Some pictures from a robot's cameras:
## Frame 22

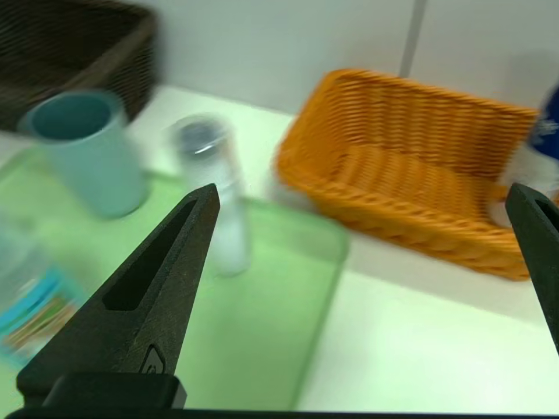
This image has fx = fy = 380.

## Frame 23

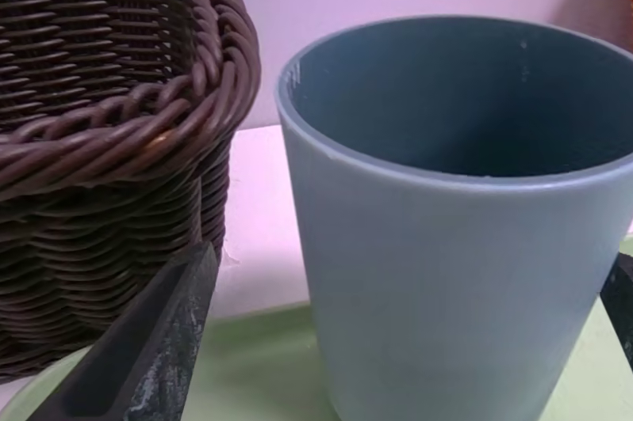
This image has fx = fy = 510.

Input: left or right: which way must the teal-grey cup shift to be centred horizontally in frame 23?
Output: left
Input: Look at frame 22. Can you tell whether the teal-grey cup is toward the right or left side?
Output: left
